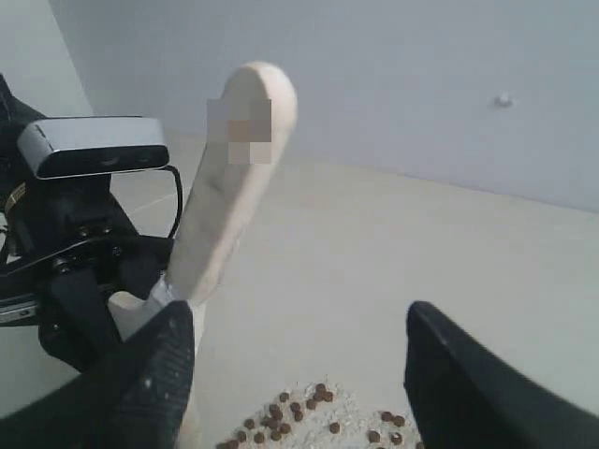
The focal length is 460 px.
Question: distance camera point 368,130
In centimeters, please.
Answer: 74.2 centimeters

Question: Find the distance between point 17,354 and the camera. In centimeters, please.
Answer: 51.0 centimeters

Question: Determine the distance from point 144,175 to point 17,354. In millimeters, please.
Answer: 570 millimeters

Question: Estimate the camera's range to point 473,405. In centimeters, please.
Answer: 8.0 centimeters

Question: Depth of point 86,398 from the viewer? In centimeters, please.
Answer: 7.3 centimeters

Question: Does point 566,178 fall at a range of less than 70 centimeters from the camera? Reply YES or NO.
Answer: YES

